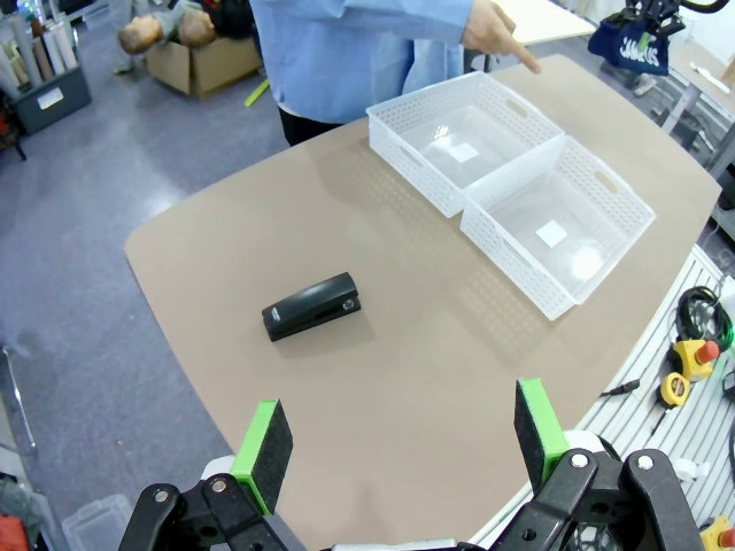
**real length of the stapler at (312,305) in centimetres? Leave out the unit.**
11.4

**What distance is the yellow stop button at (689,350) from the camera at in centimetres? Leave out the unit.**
63.3

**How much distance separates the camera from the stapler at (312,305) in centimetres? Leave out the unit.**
47.5

